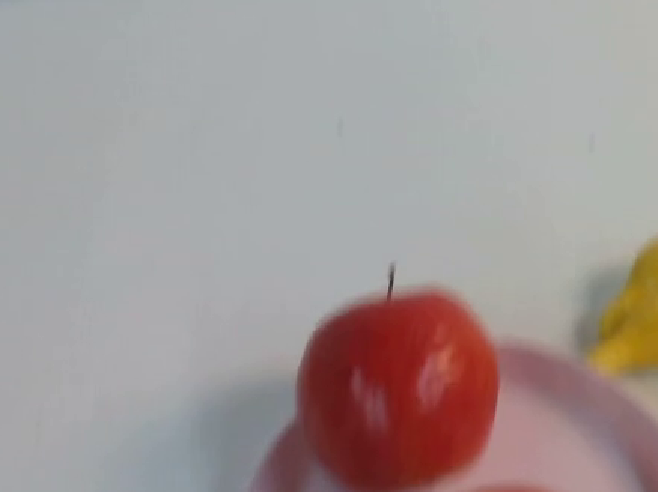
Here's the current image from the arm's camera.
Input: Find the real distance, not the image one, between the pink plate @ (572, 440) and the apple @ (399, 369).
Output: around 0.111 m
Input: what is distance of the pink plate to the camera
Output: around 0.398 m
Input: What does the apple @ (399, 369) measure across?
Output: around 0.078 m
Input: How much distance separates the camera from the apple @ (399, 369)?
Output: around 0.325 m
